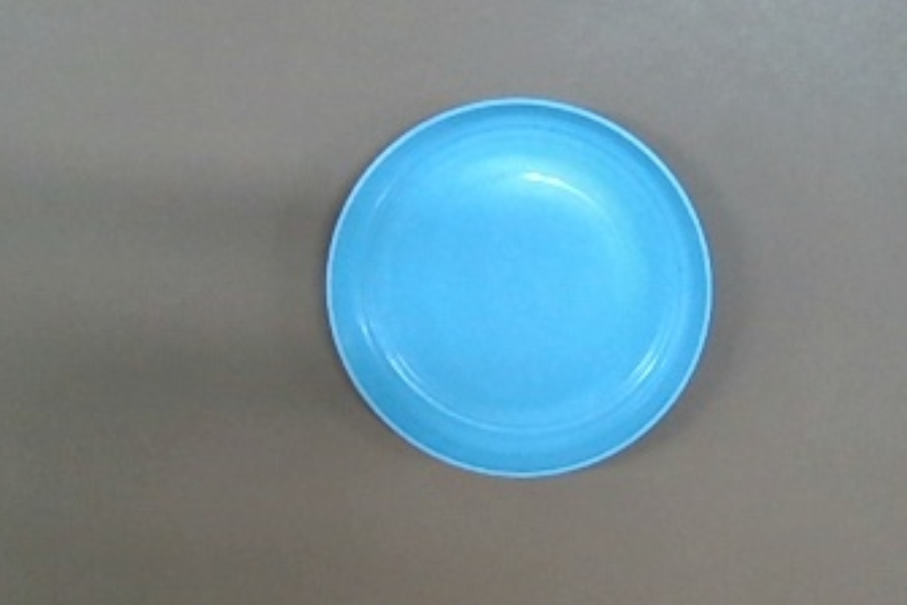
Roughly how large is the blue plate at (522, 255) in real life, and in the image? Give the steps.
Physical size: about 19.7 cm
Edges: (327, 288), (711, 288)
Size in the image = 711 - 327 = 384 px
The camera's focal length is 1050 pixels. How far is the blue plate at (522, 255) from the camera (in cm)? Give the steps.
Depth = focal length * physical size / size in the image = 1050 * 19.7 / 384 = 53.9 cm
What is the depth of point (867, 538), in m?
0.579
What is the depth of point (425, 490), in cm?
58.1
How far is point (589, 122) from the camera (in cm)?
52.0
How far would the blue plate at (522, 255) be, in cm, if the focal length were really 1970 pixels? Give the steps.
Depth = focal length * physical size / size in the image = 1970 * 19.7 / 384 = 101.1 cm
